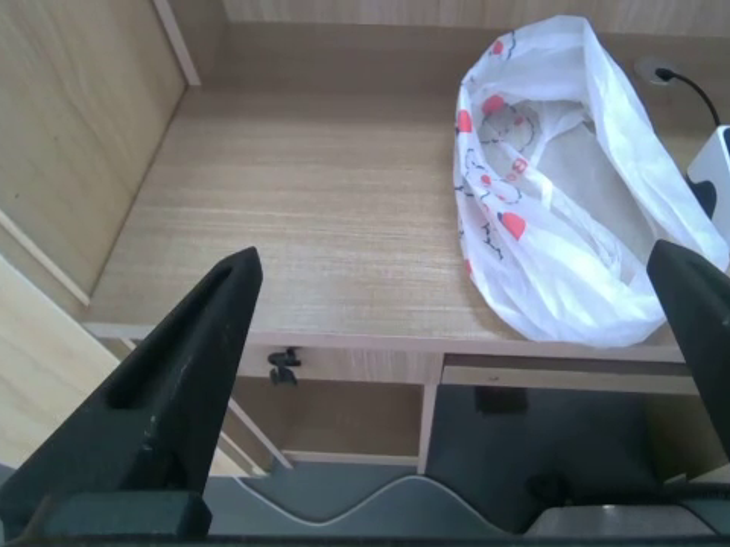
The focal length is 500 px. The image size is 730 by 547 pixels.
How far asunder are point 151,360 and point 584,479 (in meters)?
1.037

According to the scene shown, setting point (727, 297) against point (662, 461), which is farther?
point (662, 461)

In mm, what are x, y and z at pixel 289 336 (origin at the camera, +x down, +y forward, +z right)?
(53, 423, -62)

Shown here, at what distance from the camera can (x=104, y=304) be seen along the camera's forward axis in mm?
445

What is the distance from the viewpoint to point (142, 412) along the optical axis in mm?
82

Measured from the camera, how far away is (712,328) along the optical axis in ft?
0.314

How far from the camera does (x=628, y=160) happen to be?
429 mm

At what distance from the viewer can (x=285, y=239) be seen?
472mm

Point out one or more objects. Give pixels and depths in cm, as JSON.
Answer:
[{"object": "bag", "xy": [558, 228], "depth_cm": 37.2}]

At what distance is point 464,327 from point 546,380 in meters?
0.141

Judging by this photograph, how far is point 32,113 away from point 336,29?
39.8 cm

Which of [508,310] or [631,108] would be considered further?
[631,108]

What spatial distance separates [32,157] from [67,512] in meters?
0.392

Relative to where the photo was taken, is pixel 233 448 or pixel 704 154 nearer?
pixel 704 154

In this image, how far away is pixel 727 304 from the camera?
0.097 metres

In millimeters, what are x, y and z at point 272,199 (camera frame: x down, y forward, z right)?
(-71, 499, -89)

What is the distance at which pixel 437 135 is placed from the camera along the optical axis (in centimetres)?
54.3

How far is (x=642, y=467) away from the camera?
37.10 inches
